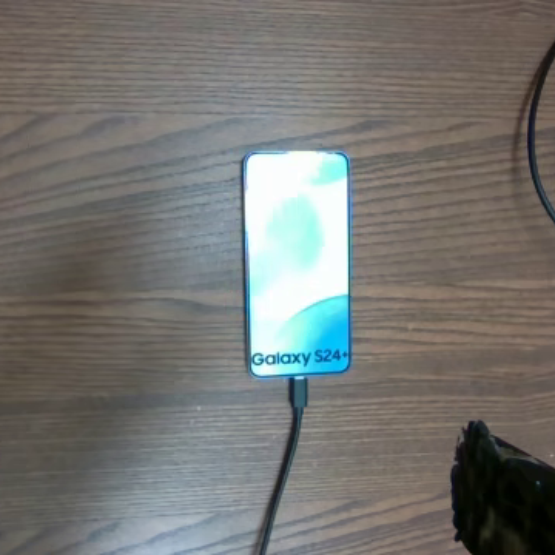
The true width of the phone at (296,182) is 7.4 cm.
